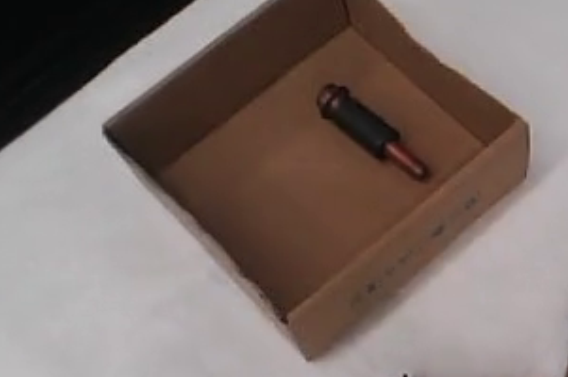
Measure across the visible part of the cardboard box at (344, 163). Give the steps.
True size ≈ 15.9 cm
Opposite edges: (228, 32), (429, 259)
Apparent size = √((429 - 228)² + (259 - 32)²) = 303 px
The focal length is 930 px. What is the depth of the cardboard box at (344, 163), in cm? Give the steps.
Depth = focal length · true size / apparent size = 930 · 15.9 / 303 = 48.8 cm
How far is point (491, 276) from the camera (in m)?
0.475
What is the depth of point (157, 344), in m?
0.481
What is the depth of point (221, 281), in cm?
49.1
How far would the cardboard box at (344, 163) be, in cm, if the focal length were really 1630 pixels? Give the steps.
Depth = focal length · true size / apparent size = 1630 · 15.9 / 303 = 85.5 cm
